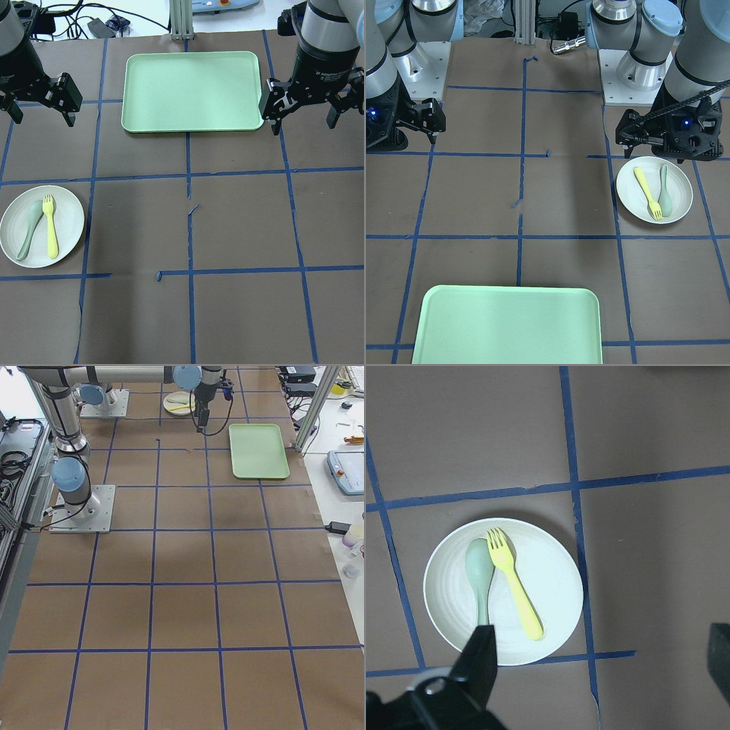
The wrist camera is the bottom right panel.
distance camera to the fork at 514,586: 45.5 cm
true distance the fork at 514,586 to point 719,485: 28.0 cm
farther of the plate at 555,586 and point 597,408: The plate at 555,586
